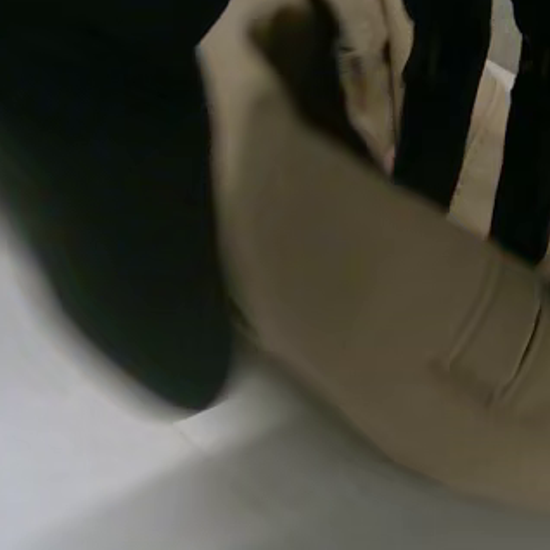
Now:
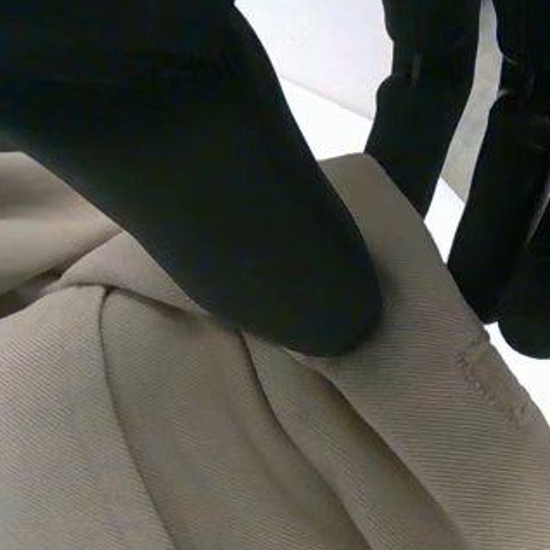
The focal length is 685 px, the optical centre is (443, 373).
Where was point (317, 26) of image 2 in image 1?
out of view
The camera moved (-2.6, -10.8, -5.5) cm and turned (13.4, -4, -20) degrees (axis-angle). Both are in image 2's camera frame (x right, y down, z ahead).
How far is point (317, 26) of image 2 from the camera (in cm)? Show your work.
Same point in image 1: out of view, so can't triangulate
Estimated depth ≈ 82.0 cm
